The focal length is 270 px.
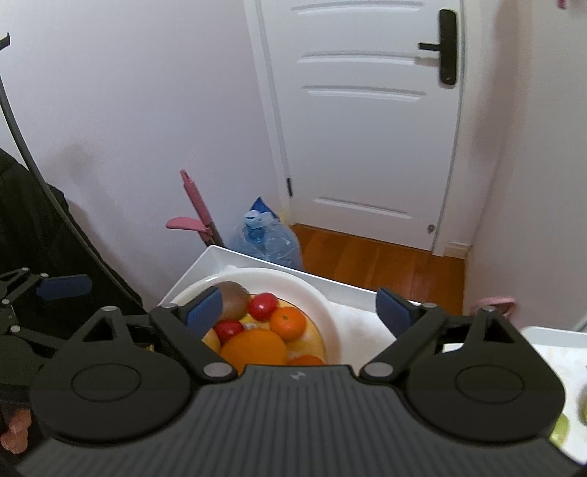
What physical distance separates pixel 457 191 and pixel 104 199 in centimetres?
124.9

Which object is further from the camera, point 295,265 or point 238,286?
point 295,265

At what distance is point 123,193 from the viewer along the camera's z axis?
637 mm

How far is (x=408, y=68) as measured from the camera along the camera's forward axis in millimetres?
791

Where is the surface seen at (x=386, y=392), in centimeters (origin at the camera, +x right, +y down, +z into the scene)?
(1.9, 3.6, 4.8)

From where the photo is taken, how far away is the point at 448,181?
1.000 metres

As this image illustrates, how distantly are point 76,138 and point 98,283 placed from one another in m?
0.347

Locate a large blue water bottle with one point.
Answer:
[265,239]

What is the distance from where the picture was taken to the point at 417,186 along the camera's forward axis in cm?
108.3

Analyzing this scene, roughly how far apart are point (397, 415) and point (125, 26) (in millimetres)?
853

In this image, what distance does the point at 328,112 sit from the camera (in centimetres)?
104.8

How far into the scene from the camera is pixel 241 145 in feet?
3.531

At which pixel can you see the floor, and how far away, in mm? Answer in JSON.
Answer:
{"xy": [371, 257], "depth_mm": 1321}

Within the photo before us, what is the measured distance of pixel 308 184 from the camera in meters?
1.344

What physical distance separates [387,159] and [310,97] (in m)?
0.408

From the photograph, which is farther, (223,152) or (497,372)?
(223,152)

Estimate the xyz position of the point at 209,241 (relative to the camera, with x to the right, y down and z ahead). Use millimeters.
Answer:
(-179, 33, 538)

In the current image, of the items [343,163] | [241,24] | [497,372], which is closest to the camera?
[497,372]

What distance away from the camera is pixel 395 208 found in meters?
1.208
